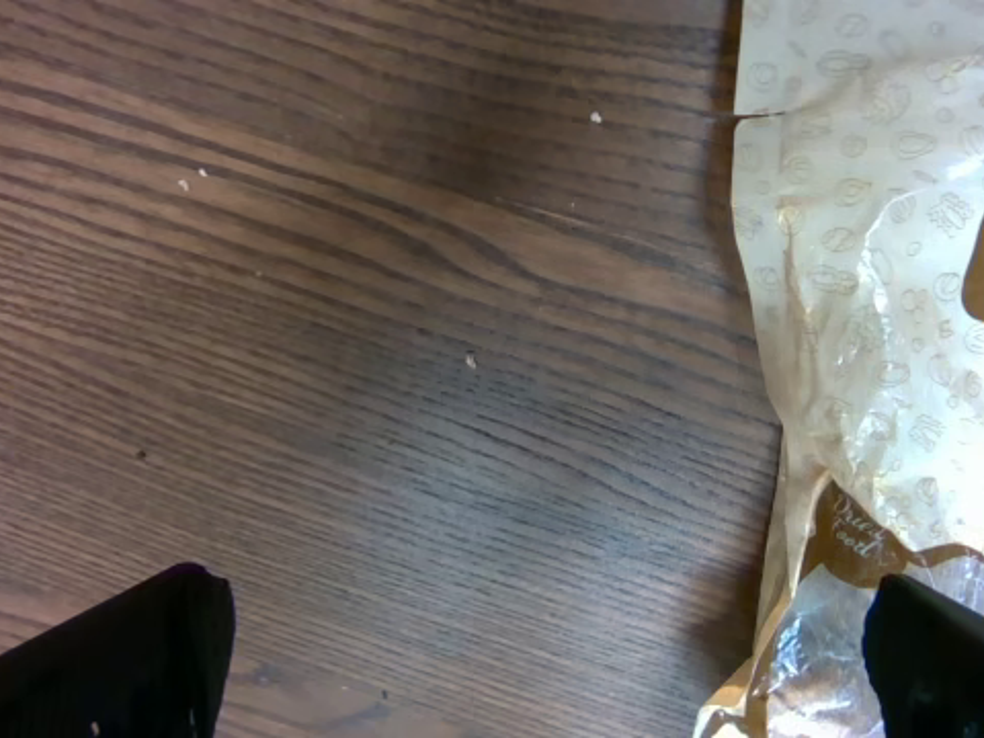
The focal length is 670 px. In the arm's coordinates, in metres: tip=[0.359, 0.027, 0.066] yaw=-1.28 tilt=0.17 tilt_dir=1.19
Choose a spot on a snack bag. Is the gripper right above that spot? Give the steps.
Snack bag: at (964, 193)
Going straight down, the gripper lands at: (579, 406)
Gap right in the picture ~ 0.066 m
Gap up in the picture ~ 0.056 m
Picture right, in the arm's axes = (cos(yaw), sin(yaw)) = (cos(-1.28), sin(-1.28)) = (0.287, -0.958)
Picture up, in the arm's axes = (-sin(yaw), cos(yaw)) = (0.958, 0.287)
Move = gap right * picture right + gap up * picture up = 0.066 * (0.287, -0.958) + 0.056 * (0.958, 0.287) = (0.073, -0.047) m
New position = tip + move = (0.359, 0.027) + (0.073, -0.047) = (0.432, -0.020) m
Distance to move = sqrt(0.073**2 + (-0.047)**2) = 0.087 m
Lined up (within 0.02 m)? 0.087 >= 0.02, so no
